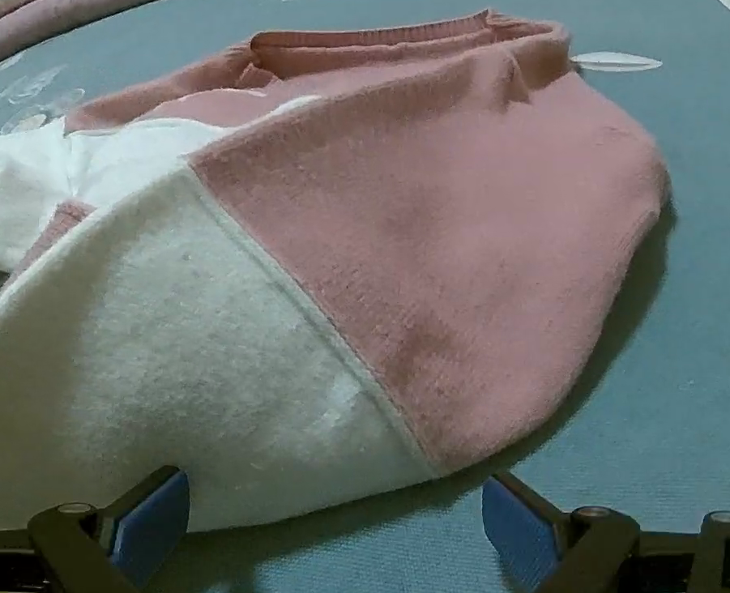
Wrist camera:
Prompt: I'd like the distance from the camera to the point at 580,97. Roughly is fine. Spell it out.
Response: thirty-one centimetres

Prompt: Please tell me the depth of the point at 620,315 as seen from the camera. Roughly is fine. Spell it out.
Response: twenty-two centimetres

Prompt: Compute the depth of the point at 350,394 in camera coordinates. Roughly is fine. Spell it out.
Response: sixteen centimetres

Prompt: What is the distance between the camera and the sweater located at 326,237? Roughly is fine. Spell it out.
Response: seventeen centimetres

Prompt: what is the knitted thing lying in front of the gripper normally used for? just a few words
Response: wearing to keep warm

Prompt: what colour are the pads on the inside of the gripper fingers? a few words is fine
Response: dark blue

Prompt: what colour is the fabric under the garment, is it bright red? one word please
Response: teal

